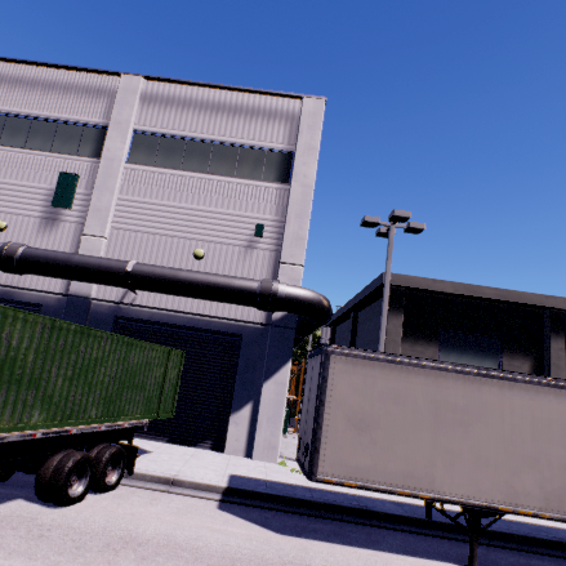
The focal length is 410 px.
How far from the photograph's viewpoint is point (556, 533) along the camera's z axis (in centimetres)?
1155

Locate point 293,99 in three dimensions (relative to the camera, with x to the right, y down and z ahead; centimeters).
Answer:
(38, -793, 1832)

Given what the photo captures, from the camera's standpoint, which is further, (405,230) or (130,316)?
(405,230)

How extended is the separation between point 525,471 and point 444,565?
253cm

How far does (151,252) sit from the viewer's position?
16313mm

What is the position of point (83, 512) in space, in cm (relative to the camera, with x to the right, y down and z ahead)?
(-396, 455, 771)

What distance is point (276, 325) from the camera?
51.6 feet

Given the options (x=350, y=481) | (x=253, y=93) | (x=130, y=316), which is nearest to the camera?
(x=350, y=481)

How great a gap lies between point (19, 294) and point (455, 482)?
1598cm

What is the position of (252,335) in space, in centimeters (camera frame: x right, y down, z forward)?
(-124, 206, 1582)

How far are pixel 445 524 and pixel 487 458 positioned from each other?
3.08 meters

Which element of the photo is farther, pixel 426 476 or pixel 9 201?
pixel 9 201

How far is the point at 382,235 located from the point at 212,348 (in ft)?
28.7

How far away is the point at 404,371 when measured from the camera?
9069 mm

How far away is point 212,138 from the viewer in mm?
17654

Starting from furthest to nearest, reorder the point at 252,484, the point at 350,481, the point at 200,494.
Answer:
1. the point at 252,484
2. the point at 200,494
3. the point at 350,481

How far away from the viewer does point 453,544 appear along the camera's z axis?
32.3 feet

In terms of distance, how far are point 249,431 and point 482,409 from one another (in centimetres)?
857

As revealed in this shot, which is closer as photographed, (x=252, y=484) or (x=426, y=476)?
(x=426, y=476)

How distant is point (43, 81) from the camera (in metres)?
17.8

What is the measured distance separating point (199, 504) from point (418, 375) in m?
5.86

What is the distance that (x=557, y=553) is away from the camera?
10.3m

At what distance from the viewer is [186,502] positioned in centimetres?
945
